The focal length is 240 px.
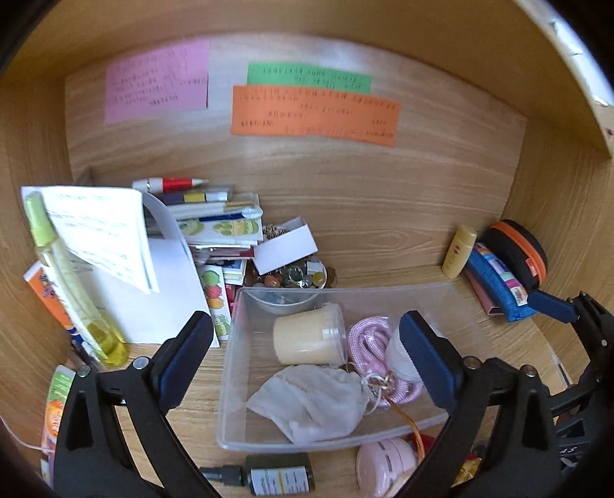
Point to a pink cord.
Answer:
[369, 337]

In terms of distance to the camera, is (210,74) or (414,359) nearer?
(414,359)

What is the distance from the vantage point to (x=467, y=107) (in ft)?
0.83

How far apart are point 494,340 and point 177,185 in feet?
1.64

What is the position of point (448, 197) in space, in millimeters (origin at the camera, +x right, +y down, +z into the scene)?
(244, -86, 346)

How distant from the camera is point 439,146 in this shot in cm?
29.2

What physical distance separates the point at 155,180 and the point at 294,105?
0.593 ft

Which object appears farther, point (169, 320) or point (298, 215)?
point (298, 215)

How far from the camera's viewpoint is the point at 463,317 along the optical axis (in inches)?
9.58

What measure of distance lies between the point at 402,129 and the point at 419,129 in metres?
0.03

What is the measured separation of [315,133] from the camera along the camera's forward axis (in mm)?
262

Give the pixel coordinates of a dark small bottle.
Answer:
[276,475]

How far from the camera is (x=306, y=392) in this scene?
0.17 meters

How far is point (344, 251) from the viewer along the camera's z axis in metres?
0.37

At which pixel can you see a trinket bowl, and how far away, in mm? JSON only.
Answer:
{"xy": [296, 280], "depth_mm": 277}

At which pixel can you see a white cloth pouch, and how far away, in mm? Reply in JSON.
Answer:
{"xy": [315, 406], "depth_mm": 152}

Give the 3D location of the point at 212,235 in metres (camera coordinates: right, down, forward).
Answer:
(-0.085, -0.011, 0.201)

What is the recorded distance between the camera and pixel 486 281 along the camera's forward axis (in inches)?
12.58

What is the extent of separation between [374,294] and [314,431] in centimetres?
16.2

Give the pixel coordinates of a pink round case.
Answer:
[388,467]

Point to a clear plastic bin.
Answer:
(233, 345)

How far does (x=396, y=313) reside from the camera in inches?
11.00

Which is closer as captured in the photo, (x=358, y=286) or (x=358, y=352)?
(x=358, y=352)
